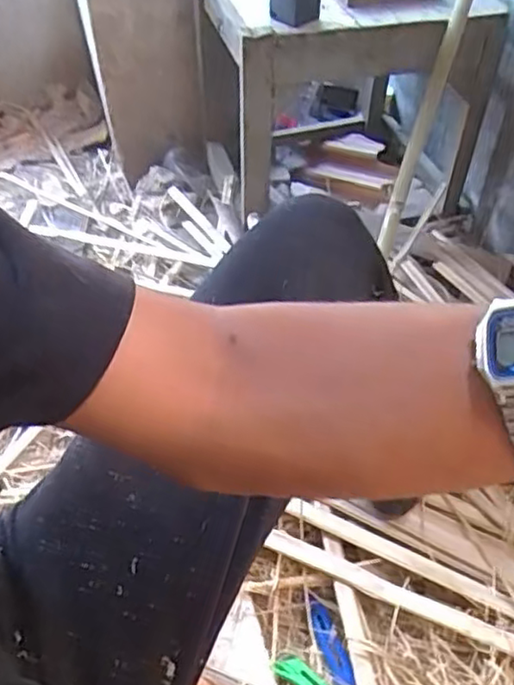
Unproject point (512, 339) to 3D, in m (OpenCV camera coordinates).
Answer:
(0.082, -0.001, 0.208)

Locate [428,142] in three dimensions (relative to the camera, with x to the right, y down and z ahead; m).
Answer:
(0.356, -0.414, 1.372)

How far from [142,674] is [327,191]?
1249 mm

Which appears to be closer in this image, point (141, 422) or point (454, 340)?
point (454, 340)

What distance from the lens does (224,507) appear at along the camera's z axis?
1.248ft

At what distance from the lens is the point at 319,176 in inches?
58.12

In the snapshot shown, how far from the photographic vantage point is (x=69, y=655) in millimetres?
389

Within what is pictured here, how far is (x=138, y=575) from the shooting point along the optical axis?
0.389 m

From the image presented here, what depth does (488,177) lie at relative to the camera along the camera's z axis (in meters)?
1.280

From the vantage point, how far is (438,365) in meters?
0.222

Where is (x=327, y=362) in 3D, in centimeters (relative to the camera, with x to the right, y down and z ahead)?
(2.6, 0.8, 24.2)

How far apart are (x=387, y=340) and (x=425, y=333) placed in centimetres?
1.4

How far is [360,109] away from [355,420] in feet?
4.782

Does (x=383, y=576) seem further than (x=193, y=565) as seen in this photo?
Yes

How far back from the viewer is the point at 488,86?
3.835 ft

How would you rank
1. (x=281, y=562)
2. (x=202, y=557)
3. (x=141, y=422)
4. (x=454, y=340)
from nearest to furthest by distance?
(x=454, y=340) → (x=141, y=422) → (x=202, y=557) → (x=281, y=562)

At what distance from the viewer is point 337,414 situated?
9.19 inches

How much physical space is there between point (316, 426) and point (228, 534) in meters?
0.172

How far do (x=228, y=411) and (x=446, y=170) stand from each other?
4.137ft

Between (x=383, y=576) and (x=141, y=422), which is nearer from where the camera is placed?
(x=141, y=422)

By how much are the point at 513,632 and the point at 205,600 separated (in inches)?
18.40

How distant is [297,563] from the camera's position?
78.7 cm

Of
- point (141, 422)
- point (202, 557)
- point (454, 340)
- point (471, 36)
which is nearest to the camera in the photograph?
point (454, 340)
